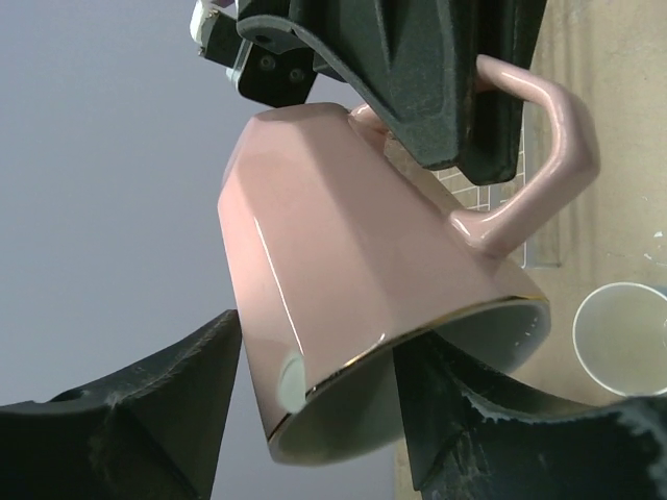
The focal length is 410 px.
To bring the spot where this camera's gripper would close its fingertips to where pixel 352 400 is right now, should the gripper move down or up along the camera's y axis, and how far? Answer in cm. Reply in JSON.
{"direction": "down", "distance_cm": 2.8}

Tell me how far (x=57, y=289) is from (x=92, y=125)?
250mm

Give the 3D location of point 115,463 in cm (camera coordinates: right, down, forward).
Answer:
(-3.5, 3.3, 6.4)

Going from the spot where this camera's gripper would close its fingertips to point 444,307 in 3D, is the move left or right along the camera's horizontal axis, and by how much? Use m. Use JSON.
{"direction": "right", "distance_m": 0.030}

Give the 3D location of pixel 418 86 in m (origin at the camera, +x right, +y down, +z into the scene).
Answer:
(0.020, -0.042, 0.101)

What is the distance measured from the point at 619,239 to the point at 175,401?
17.55 inches

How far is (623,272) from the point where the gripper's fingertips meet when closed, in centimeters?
37.9

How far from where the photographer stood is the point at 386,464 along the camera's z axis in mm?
744

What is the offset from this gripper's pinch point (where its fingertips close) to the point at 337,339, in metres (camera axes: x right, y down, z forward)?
(0.008, -0.007, -0.061)

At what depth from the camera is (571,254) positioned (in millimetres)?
446

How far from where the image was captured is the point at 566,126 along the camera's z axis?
8.1cm

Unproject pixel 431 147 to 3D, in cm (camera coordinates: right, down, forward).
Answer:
(2.3, -2.6, 9.8)

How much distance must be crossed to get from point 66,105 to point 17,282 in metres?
0.27

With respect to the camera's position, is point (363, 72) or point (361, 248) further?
point (363, 72)

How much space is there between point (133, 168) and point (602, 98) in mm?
637

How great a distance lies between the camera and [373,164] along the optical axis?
0.11m

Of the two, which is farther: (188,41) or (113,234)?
(188,41)

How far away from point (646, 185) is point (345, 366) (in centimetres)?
42.4

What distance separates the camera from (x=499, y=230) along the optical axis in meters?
0.09

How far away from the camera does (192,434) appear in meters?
0.10

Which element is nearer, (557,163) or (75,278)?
(557,163)

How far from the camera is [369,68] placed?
0.379 feet

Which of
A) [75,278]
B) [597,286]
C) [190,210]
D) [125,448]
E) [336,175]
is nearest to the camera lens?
[125,448]

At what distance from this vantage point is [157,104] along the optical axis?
0.66 meters

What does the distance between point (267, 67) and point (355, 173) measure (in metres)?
0.13

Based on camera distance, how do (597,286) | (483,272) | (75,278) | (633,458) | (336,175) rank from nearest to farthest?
1. (633,458)
2. (483,272)
3. (336,175)
4. (597,286)
5. (75,278)

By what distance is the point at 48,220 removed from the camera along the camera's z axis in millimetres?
573
